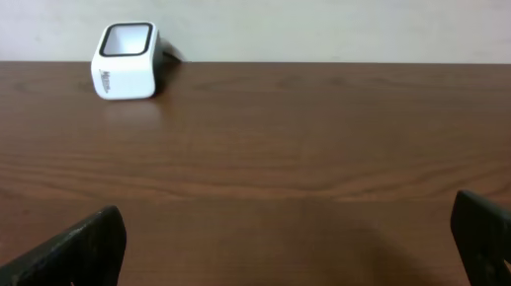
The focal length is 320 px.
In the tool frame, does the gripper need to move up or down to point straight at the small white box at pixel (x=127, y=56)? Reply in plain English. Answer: You'd move down.
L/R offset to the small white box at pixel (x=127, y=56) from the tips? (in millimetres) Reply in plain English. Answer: Roughly 220 millimetres left.
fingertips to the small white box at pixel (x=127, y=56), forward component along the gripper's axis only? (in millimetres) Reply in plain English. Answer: 376 millimetres.
